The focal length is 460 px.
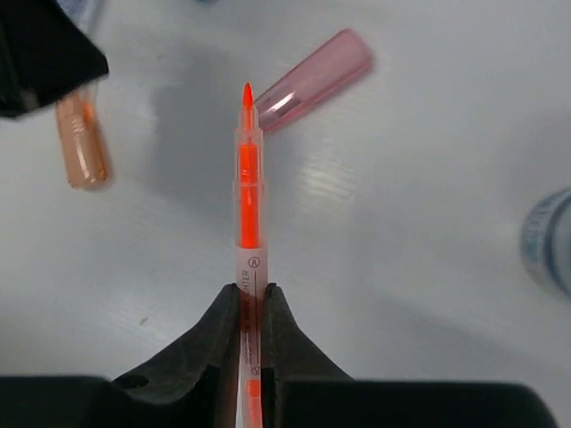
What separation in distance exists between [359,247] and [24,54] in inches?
7.77

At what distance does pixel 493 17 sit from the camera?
0.268 meters

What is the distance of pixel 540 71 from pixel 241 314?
0.233m

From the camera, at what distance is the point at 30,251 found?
33.3cm

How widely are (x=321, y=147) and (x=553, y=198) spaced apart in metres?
0.129

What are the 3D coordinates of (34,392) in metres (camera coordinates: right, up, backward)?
(-0.018, -0.013, -0.032)

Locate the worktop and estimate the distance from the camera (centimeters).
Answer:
(438,347), 27.0 centimeters

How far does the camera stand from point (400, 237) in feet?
0.906

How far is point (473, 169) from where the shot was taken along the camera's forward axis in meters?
0.268

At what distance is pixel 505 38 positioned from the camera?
0.873 ft

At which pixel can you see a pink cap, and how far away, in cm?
[310,79], 27.8 cm

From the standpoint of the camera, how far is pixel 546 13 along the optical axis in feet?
0.860

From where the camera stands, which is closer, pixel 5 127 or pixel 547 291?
pixel 547 291

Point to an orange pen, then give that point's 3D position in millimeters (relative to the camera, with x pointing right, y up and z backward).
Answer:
(248, 183), at (-10, 8, -128)

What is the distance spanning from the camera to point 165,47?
31.2 cm

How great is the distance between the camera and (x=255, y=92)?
0.297 meters

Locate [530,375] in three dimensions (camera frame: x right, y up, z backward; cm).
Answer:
(13.8, -9.1, -25.9)

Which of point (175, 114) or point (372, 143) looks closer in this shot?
point (372, 143)

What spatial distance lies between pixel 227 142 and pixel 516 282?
0.630ft

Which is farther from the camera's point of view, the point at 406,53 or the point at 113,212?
the point at 113,212
